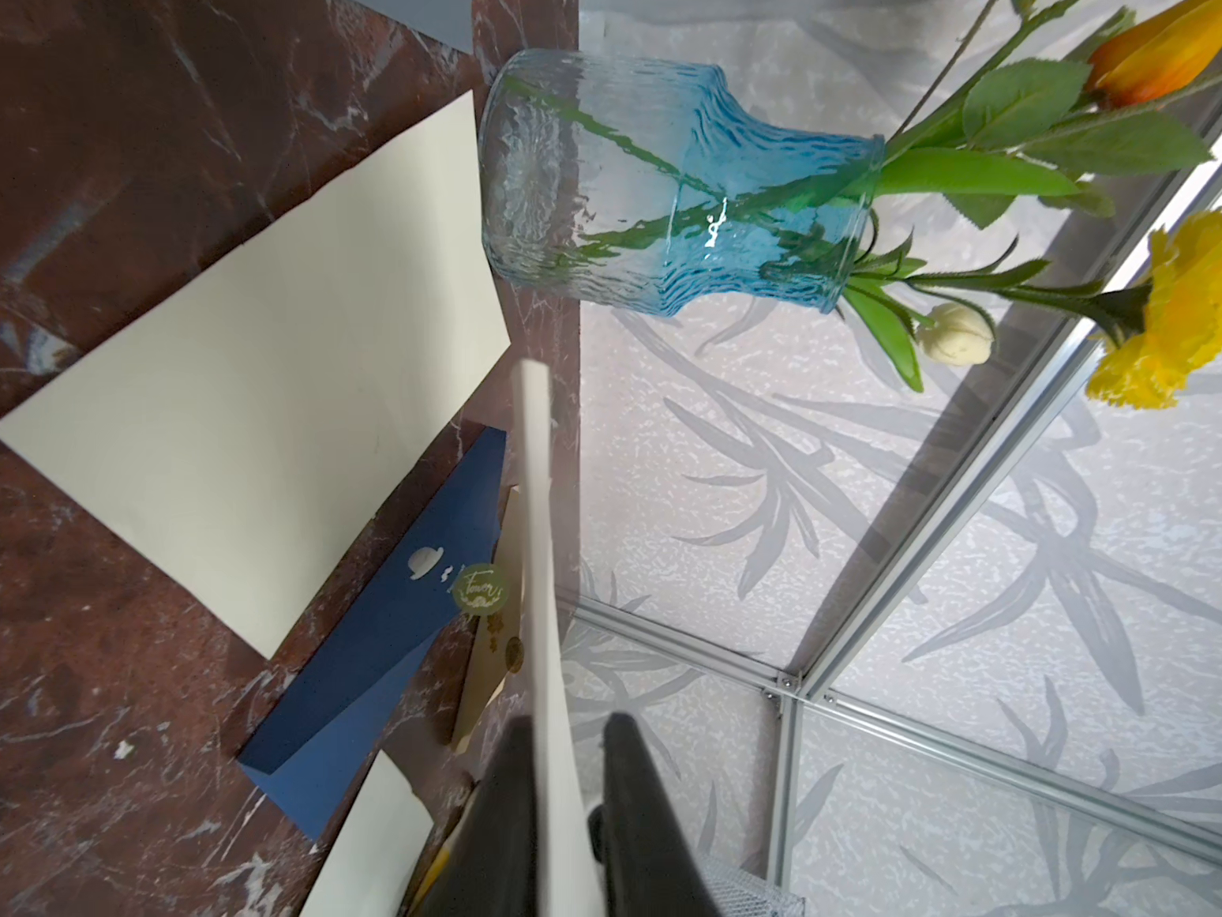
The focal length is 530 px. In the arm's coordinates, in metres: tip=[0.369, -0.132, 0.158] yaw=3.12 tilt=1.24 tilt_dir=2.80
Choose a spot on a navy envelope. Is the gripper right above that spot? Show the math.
Navy envelope: pixel (391, 618)
Spot straight below the gripper: (15, 514)
Gap right in the picture ≈ 0.065 m
Gap up in the picture ≈ -0.146 m
Picture right, in the arm's axes = (cos(yaw), sin(yaw)) = (cos(3.12), sin(3.12)) = (-1.000, 0.022)
Picture up, in the arm's axes = (-sin(yaw), cos(yaw)) = (-0.022, -1.000)
Move = gap right × picture right + gap up × picture up = 0.065 × (-1.000, 0.022) + (-0.146) × (-0.022, -1.000) = (-0.062, 0.147) m
Target = tip + move = (0.369, -0.132) + (-0.062, 0.147) = (0.307, 0.015) m
Length of the move = √((-0.062)² + 0.147²) = 0.160 m
Lined up (within 0.02 m)? 0.160 ≥ 0.02, so no
